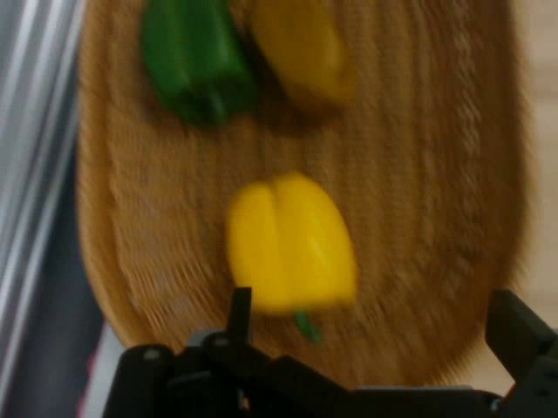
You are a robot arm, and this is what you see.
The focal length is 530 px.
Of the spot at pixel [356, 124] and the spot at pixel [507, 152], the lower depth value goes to the spot at pixel [507, 152].
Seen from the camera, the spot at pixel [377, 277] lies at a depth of 329 millimeters.
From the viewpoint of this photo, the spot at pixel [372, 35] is 344 millimeters away.
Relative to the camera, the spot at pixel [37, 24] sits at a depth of 393 millimeters.
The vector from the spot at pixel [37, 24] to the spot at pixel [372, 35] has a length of 246 millimeters.
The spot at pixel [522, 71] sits 274 millimeters from the camera.
